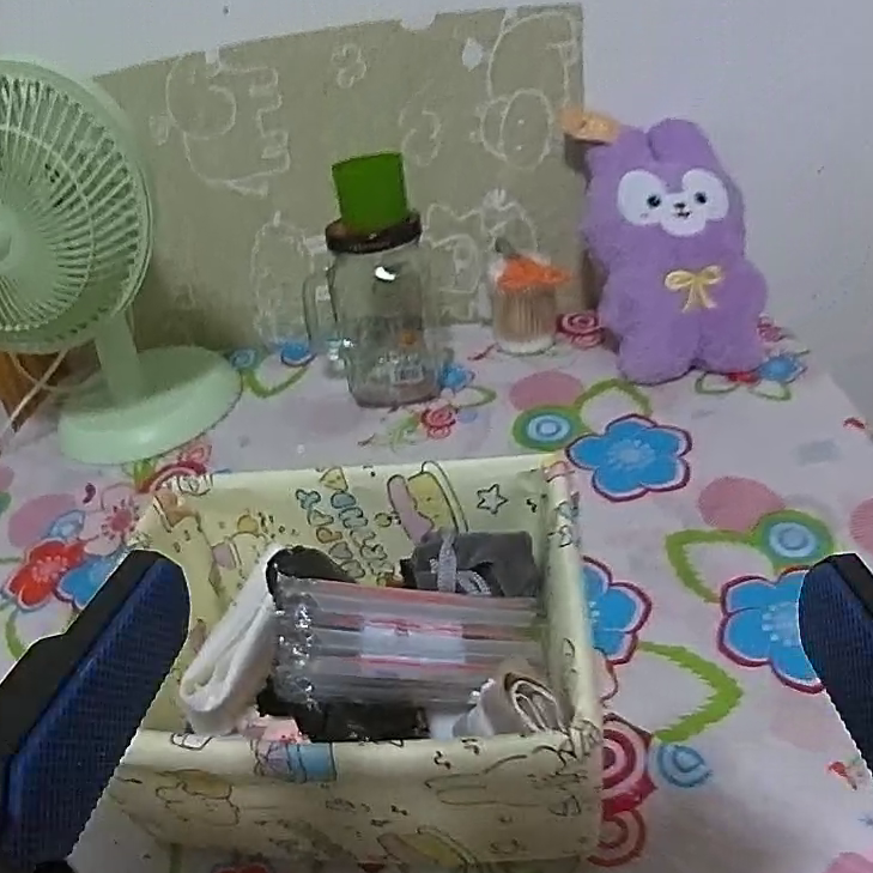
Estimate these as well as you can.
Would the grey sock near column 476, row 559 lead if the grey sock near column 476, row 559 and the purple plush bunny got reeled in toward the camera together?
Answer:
Yes
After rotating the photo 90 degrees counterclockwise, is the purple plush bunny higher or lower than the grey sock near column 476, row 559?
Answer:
Higher
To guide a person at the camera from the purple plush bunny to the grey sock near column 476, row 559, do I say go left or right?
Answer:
Left
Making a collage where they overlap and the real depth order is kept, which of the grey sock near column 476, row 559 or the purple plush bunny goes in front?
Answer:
The grey sock
